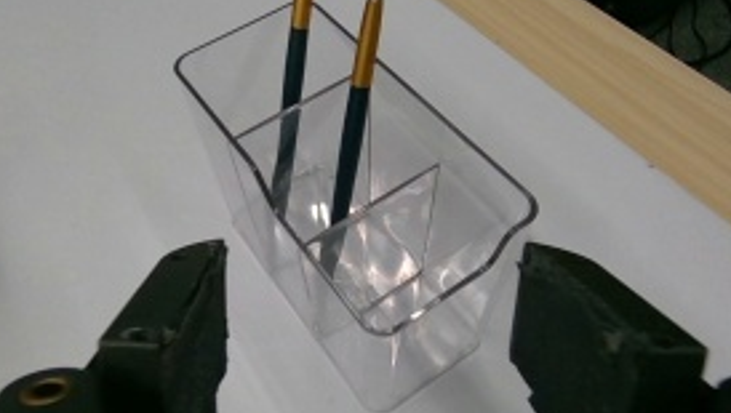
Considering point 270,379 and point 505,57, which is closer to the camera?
point 270,379

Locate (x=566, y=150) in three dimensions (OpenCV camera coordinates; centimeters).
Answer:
(10.7, -2.9, 32.2)

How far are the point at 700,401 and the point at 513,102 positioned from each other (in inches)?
11.27

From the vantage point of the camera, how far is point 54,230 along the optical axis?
295mm

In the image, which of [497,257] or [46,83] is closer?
[497,257]

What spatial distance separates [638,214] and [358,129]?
160 millimetres

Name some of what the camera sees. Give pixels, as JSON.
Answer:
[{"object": "clear plastic holder", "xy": [377, 267]}]

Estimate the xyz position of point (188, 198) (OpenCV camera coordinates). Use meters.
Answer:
(-0.096, -0.004, 0.305)

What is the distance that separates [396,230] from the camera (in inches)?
8.78

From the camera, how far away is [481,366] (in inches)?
9.87

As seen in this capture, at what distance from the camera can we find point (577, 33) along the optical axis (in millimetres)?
409

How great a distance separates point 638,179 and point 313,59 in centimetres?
18.2

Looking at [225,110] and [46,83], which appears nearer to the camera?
[225,110]

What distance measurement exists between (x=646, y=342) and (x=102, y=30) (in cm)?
40.2

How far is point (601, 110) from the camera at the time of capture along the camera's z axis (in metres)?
0.372

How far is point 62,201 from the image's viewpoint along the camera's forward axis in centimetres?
30.6

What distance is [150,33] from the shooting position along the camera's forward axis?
38.3 cm

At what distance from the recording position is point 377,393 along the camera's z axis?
0.720ft
